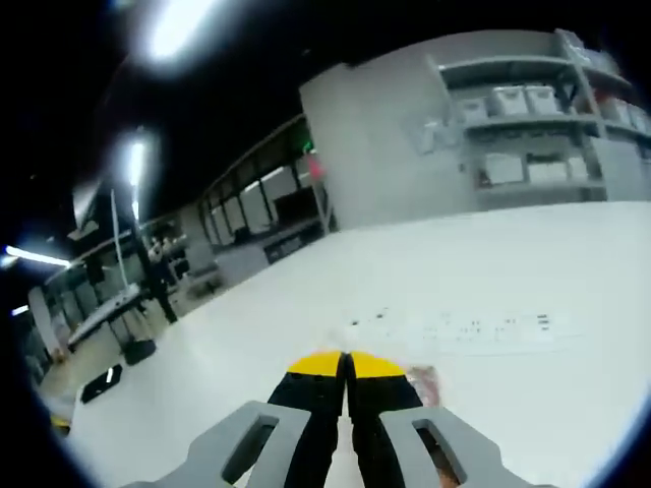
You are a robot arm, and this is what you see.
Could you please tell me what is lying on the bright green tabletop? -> The tabletop is actually white, and a dark object and a long pale strip with dark markings are among the things on it.
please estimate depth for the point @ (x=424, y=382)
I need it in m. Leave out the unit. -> 0.15
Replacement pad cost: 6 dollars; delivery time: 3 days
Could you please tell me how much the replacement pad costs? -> The replacement pad costs 6 dollars.
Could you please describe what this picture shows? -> A gripper reaches over a broad white table in a workshop-like room, with storage shelves and work areas in the background.
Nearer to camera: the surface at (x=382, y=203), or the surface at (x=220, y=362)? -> surface at (x=220, y=362)
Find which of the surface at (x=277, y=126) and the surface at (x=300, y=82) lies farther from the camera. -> surface at (x=277, y=126)
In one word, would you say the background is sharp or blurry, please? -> Blurry
